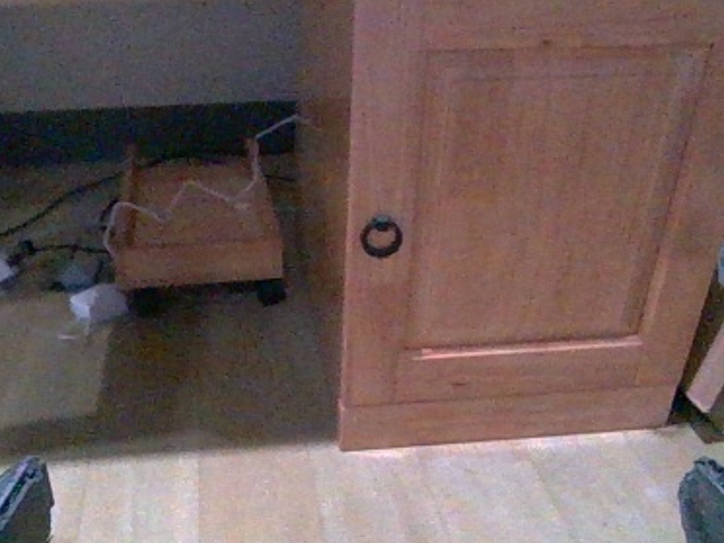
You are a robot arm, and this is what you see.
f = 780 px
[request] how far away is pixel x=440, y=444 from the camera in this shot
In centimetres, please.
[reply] Approximately 88.5 cm.
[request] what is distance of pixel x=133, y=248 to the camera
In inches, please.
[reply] Roughly 48.4 in.
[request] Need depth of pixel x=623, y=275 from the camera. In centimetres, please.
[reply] That's 84.6 cm.
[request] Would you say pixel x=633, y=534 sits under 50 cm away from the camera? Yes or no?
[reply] no
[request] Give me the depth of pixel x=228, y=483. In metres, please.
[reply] It's 0.872 m away.
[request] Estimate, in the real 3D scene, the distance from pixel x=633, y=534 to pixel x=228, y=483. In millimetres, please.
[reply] My estimate is 445 mm.
